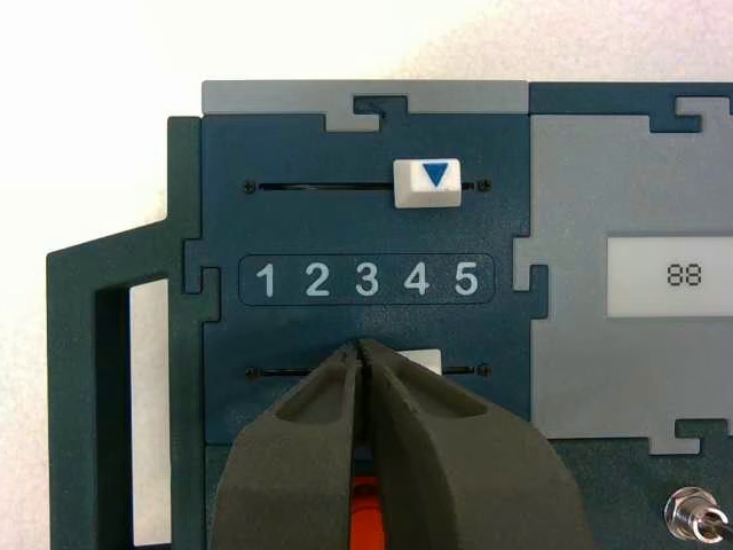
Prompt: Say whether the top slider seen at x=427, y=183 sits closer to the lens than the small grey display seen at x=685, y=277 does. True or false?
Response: true

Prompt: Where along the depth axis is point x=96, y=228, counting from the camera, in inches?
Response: 8.9in

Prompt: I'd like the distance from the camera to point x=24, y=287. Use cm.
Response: 22.4cm

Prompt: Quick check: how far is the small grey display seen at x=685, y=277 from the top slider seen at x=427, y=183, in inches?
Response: 3.5in

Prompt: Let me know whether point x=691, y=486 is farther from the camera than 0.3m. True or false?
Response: false

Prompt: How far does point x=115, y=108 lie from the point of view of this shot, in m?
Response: 0.228m

